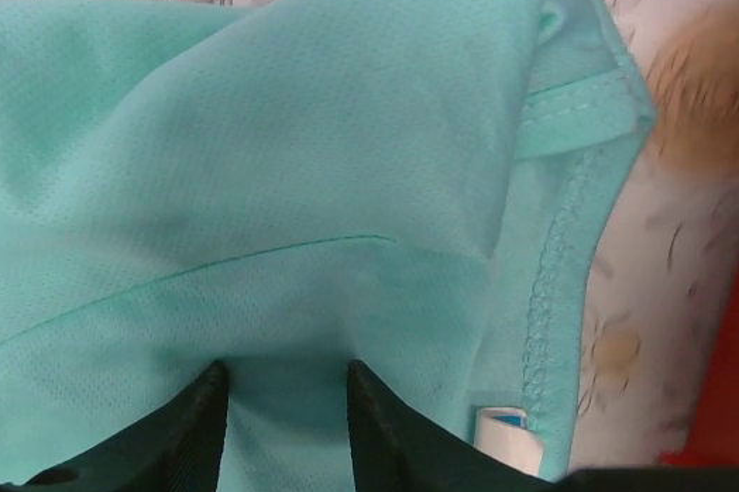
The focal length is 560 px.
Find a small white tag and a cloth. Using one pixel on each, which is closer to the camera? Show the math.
Small white tag: pixel (505, 439), depth ≈ 15.2 cm
Cloth: pixel (103, 196), depth ≈ 12.1 cm
Depths: 12.1 < 15.2
Answer: cloth
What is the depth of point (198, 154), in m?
0.120
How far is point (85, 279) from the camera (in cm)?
13.3
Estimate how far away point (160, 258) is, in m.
0.131
